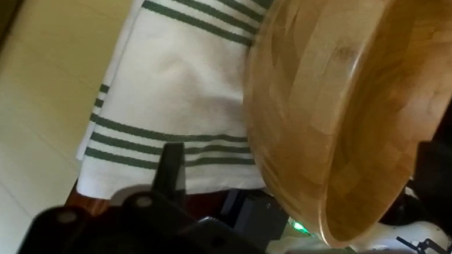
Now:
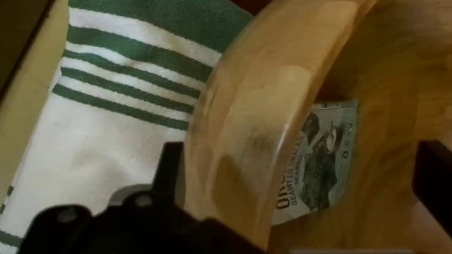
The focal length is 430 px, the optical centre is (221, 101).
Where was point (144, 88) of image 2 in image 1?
[218, 7]
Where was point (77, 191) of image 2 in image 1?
[164, 88]
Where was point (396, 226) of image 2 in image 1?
[383, 125]
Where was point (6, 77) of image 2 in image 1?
out of view
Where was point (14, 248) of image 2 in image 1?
[117, 131]
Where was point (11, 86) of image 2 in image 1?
out of view
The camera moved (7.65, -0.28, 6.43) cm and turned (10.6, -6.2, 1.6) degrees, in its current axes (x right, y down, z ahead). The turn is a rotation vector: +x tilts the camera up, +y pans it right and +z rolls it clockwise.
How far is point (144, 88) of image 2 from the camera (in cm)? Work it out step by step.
In image 1: (218, 7)
Lens distortion: small
Without the rotation = (218, 7) rotated by (-10.6, 6.2, -1.6) degrees = (263, 87)
Shift in x = 263 − 144 = 119 px
Pixels from centre = 263 − 221 = 42 px
Depth = (focal length × move right − pixels from centre × move ahead) / shift = (430 × 7.65 − 42 × 6.43) / 119 = (3289.5 − 270.06) / 119 = 3019.44 / 119 = 25.4 cm
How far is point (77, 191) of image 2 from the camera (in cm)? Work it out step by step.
In image 1: (164, 88)
Lens distortion: small
Without the rotation = (164, 88) rotated by (-10.6, 6.2, -1.6) degrees = (211, 169)
Shift in x = 211 − 77 = 134 px
Pixels from centre = 211 − 221 = -10 px
Depth = (focal length × move right − pixels from centre × move ahead) / shift = (430 × 7.65 − (-10) × 6.43) / 134 = (3289.5 − (-64.3)) / 134 = 3353.8 / 134 = 25.0 cm
